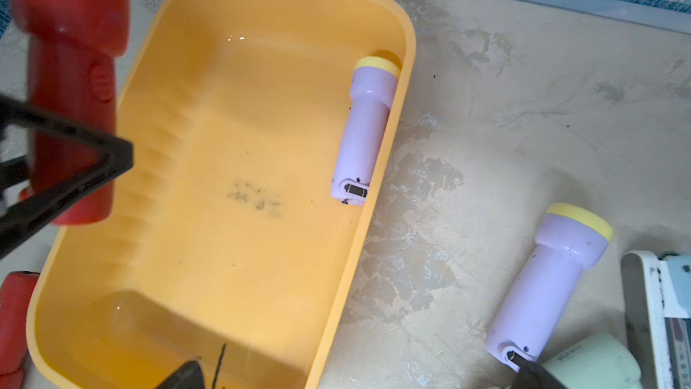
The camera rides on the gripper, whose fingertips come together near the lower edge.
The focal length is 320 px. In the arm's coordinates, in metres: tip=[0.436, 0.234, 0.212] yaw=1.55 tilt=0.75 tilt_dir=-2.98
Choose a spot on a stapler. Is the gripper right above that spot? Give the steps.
Stapler: at (679, 335)
Going straight down, the gripper lands at: (398, 328)
Error right in the picture ≈ 0.200 m
Error up in the picture ≈ 0.002 m
Picture right, in the arm's axes = (cos(yaw), sin(yaw)) = (cos(1.55), sin(1.55)) = (0.021, 1.000)
Picture up, in the arm's axes = (-sin(yaw), cos(yaw)) = (-1.000, 0.021)
Move = error right * picture right + error up * picture up = 0.200 * (0.021, 1.000) + 0.002 * (-1.000, 0.021) = (0.002, 0.200) m
Target = tip + move = (0.436, 0.234) + (0.002, 0.200) = (0.438, 0.434) m
Length of the move = sqrt(0.002^2 + 0.200^2) = 0.200 m
Lined up (within 0.02 m)? 0.200 >= 0.02, so no
